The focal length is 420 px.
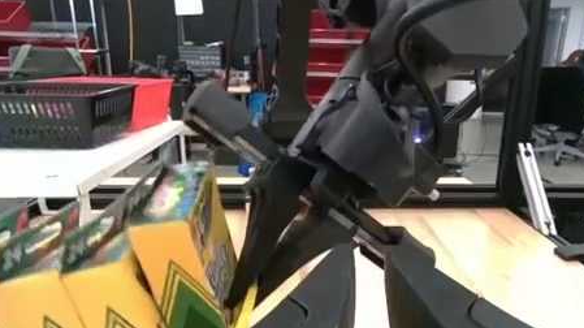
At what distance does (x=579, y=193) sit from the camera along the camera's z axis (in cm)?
65.7

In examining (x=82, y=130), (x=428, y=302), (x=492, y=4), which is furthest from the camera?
(x=82, y=130)

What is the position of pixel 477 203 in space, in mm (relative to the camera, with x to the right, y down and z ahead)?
(303, 64, 657)

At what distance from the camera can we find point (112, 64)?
385.6cm

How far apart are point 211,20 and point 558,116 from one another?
10.002ft

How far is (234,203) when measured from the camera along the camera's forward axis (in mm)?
670

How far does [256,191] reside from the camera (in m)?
0.25

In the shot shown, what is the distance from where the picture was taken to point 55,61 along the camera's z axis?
3272mm

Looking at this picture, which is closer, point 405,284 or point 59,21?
point 405,284

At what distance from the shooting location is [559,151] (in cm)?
342.1

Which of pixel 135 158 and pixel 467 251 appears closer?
pixel 135 158

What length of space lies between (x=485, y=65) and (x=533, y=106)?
49.9 centimetres

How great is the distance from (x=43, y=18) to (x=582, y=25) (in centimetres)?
487.8

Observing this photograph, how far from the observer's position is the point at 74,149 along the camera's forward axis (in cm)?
43.2

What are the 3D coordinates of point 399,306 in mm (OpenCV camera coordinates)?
(22, 30, 84)

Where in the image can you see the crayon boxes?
(109, 283)

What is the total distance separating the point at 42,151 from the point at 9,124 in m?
0.04

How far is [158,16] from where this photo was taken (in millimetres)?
3797
